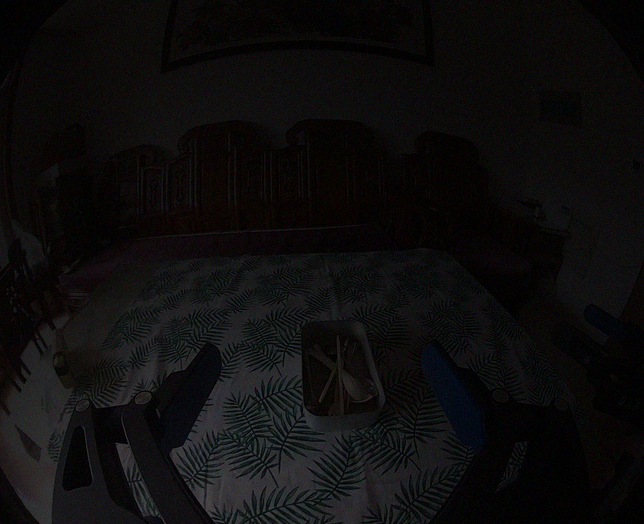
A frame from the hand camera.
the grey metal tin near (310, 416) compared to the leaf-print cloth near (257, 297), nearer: The grey metal tin
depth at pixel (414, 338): 0.51 metres
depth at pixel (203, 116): 1.26 metres
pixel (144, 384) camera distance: 0.36 metres
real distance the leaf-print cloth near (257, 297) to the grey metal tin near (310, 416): 0.39 metres
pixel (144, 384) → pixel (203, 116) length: 1.53 metres
